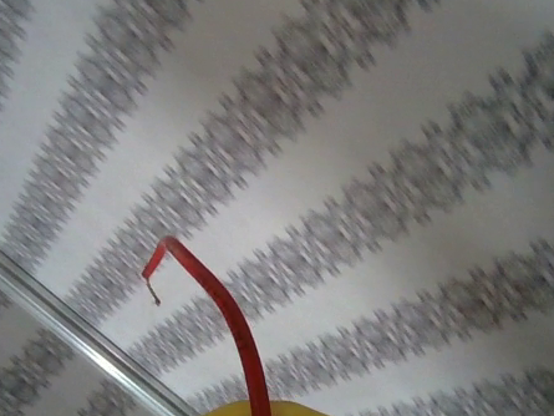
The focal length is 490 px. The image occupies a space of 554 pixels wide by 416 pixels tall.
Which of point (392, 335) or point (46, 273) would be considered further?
point (46, 273)

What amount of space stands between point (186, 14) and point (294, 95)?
11.3cm

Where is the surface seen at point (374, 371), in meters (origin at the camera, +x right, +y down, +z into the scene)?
(0.118, 0.199, 0.586)

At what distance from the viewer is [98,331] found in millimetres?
807

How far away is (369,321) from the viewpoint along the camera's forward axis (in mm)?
540

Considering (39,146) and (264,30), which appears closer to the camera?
(264,30)

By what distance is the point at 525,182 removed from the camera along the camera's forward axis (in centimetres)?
38.5

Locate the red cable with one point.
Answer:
(230,325)

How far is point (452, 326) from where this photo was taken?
0.497 meters

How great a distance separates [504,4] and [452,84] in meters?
0.060

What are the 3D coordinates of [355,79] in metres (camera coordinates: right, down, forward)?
(0.061, -0.100, 0.393)

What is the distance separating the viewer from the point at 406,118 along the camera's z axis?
0.395 meters

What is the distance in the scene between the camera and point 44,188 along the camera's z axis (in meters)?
0.637

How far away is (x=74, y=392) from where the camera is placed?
0.762 meters

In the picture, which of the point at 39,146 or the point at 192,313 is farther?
the point at 192,313

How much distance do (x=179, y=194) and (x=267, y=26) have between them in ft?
0.723

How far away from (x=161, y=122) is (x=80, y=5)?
0.126m

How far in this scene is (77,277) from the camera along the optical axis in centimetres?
73.2
